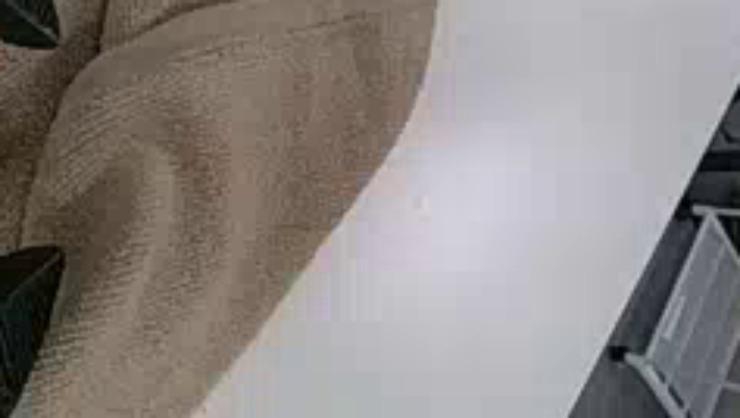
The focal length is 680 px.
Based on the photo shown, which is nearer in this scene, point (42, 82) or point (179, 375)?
point (42, 82)

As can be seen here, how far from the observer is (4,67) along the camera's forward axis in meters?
0.20

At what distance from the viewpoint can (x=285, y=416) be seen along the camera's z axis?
12.39 inches

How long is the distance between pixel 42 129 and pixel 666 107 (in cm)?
44.7

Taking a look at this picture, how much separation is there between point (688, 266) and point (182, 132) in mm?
2002

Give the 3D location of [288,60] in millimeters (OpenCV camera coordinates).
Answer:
(-33, -59, 265)

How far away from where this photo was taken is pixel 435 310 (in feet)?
1.22

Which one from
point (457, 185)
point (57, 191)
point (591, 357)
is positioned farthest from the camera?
point (591, 357)

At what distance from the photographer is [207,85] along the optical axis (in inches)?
9.22

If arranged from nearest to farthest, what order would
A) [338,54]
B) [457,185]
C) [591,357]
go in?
[338,54] < [457,185] < [591,357]

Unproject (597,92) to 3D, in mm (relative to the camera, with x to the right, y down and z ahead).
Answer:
(151, -79, 465)

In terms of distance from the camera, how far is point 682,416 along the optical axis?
1.96 meters

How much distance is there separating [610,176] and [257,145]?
0.968 feet

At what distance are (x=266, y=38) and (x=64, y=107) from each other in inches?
3.19

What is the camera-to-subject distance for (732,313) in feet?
7.05

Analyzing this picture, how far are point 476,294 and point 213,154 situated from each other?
20.2 centimetres

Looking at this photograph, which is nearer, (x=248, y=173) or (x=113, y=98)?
(x=113, y=98)

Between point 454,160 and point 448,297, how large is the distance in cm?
7.5

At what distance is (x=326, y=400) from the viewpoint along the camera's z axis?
0.33m

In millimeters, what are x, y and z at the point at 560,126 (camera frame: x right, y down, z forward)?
(119, -53, 439)

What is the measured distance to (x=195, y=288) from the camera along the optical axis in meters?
0.24

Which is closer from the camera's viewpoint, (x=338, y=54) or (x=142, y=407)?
(x=142, y=407)

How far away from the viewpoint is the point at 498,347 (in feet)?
1.32
